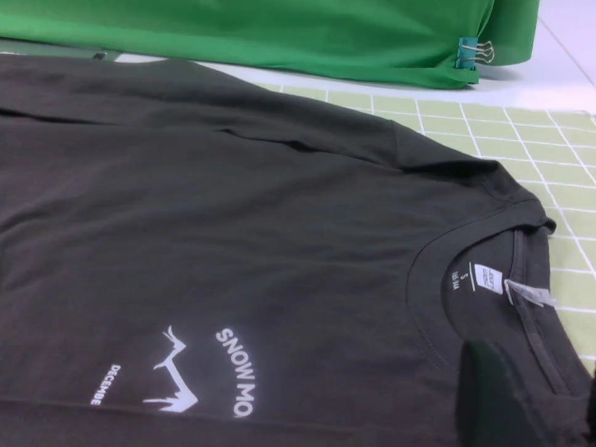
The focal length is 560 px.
Not the pixel distance, the real one: how far is the spot at pixel (467, 195) from the spot at pixel (45, 209)?
A. 18.0cm B. 92.6cm C. 31.0cm D. 53.6cm
C
depth from camera for the spot at pixel (467, 195)
A. 22.1cm B. 45.0cm
B
What's the z-distance of the spot at pixel (45, 209) from the camera?
A. 17.9cm B. 39.3cm C. 86.2cm D. 188.9cm
B
How much more distant from the viewpoint is the spot at pixel (217, 38) than the spot at pixel (22, 197)?
A. 24.2cm B. 12.6cm C. 90.2cm D. 46.8cm
A
Quick one: depth of the spot at pixel (519, 305)?
A. 69.7cm B. 17.3cm C. 140.1cm D. 34.7cm
D
Is the spot at pixel (577, 282) nearer to the camera than the spot at pixel (181, 184), or the other way round?
A. the spot at pixel (181, 184) B. the spot at pixel (577, 282)
B
Estimate, in the real 3D scene, the distance from the spot at pixel (22, 197) to the spot at pixel (577, 282).
A. 38.4cm B. 23.8cm
A
